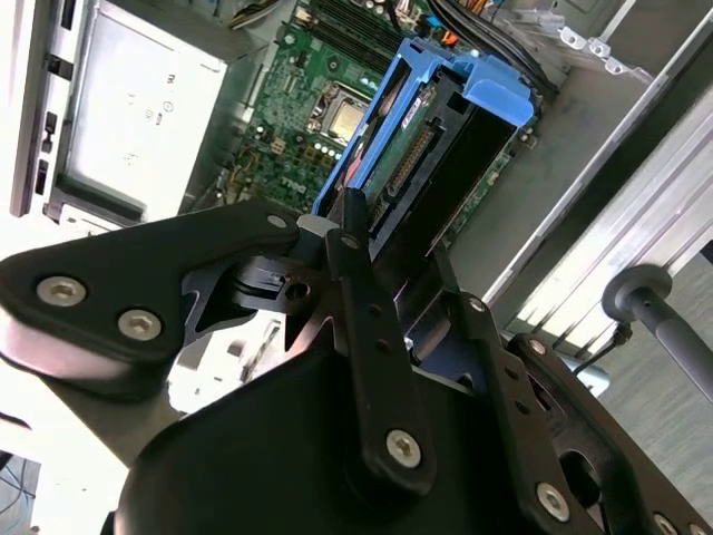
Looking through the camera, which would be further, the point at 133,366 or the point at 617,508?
the point at 617,508

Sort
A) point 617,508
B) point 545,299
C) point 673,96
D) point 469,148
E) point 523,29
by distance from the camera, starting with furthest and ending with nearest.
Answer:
point 545,299 → point 523,29 → point 673,96 → point 469,148 → point 617,508

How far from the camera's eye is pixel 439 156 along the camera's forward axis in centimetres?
13.1

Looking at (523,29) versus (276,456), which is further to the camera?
(523,29)

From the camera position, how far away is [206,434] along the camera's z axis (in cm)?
6.1

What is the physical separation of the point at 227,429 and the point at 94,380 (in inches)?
0.83

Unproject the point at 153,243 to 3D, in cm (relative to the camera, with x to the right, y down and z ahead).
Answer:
(-3.9, -0.4, 8.4)

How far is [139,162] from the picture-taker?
0.964 feet

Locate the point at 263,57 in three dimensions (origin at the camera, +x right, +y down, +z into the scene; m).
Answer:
(-0.083, -0.187, 0.394)

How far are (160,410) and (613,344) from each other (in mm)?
554

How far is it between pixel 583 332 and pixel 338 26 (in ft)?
1.533

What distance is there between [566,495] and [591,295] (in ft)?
1.749

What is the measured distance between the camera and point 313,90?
0.403 m

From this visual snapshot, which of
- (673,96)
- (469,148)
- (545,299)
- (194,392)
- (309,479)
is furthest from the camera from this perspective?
(194,392)

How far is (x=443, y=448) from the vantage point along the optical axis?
0.076m

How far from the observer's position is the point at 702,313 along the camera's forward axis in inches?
62.84

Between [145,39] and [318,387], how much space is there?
26.3cm

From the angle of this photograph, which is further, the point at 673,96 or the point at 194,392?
the point at 194,392

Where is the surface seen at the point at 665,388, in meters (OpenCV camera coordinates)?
(1.285, 0.512, 1.806)

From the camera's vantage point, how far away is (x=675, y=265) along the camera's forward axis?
0.518 m

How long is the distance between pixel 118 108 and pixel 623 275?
0.540 m

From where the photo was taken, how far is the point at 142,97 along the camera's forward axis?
272 millimetres

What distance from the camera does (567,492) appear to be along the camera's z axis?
72mm
